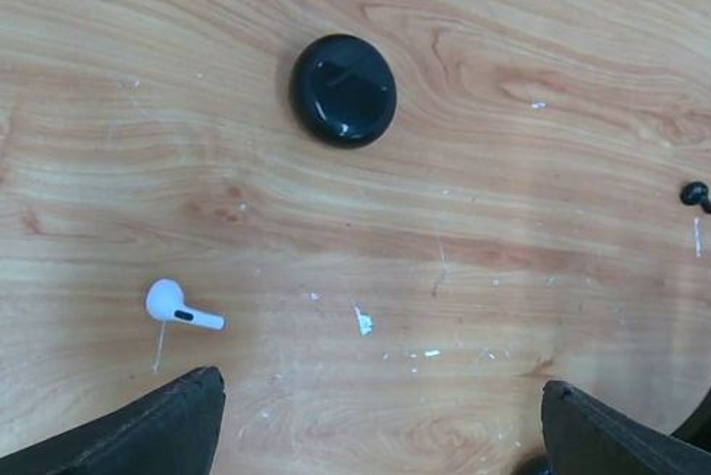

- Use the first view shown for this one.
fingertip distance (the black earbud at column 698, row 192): 318 mm
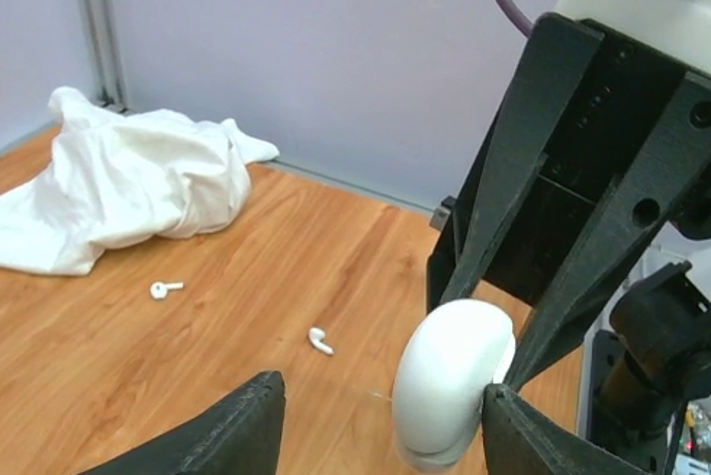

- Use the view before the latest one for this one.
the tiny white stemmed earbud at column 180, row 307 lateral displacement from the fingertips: Left 81 mm
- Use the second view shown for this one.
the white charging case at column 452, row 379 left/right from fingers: Right 19 mm
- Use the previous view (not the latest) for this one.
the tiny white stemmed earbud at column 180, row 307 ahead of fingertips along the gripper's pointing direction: 66 mm
